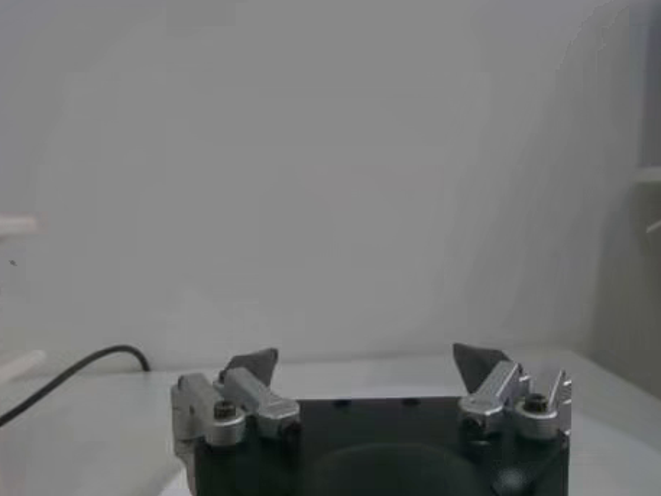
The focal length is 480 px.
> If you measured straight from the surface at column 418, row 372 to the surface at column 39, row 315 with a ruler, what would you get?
42.7cm
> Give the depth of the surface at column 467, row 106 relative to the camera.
58.1cm
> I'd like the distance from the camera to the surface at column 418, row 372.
51.6cm
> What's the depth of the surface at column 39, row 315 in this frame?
54.5cm
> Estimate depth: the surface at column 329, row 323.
58.0cm
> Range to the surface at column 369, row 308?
58.4cm
